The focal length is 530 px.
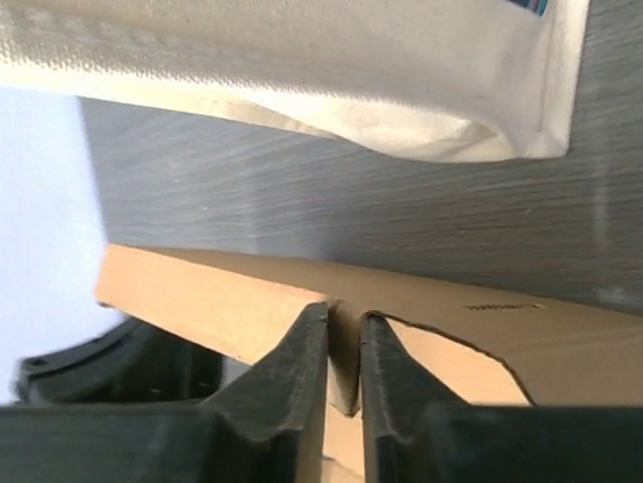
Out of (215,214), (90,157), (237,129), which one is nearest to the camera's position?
(237,129)

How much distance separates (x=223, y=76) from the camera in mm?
120

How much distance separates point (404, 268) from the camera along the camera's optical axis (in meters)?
0.310

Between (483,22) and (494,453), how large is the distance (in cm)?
18.4

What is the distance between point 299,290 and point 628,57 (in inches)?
6.17

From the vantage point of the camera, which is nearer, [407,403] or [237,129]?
[407,403]

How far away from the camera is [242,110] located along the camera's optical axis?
0.271 metres

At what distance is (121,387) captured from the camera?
284mm

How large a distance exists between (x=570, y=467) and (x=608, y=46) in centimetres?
21.8

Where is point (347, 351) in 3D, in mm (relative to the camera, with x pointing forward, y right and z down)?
(137, 7, 28)

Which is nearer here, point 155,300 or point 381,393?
point 381,393

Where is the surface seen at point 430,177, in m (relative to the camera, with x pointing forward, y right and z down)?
(0.283, 0.058, -0.034)

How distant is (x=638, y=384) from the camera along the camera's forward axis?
142mm

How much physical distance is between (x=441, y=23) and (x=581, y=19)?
75mm

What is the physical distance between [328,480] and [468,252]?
0.757 ft

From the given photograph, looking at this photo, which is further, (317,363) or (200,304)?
(200,304)

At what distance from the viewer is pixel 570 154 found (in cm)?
22.3

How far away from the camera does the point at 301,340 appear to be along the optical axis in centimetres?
11.3

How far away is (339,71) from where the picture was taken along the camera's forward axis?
14.3 centimetres

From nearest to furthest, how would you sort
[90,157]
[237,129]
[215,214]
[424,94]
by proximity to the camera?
1. [424,94]
2. [237,129]
3. [215,214]
4. [90,157]

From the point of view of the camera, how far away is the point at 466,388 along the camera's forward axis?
0.400 feet

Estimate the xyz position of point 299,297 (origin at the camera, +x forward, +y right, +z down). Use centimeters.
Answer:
(15.8, -0.6, 1.7)

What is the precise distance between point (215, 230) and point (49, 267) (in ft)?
1.249
